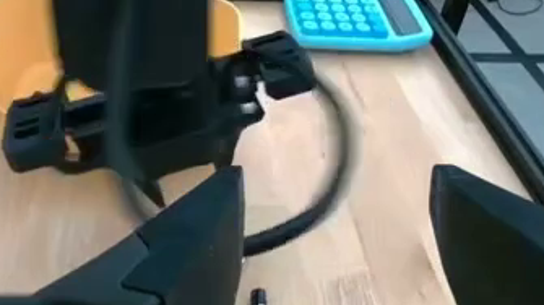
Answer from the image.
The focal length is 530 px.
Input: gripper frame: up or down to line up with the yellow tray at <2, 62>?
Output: down
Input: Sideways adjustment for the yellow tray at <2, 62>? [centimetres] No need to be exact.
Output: 24 centimetres left
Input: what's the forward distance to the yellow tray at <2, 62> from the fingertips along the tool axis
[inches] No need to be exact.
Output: 12 inches
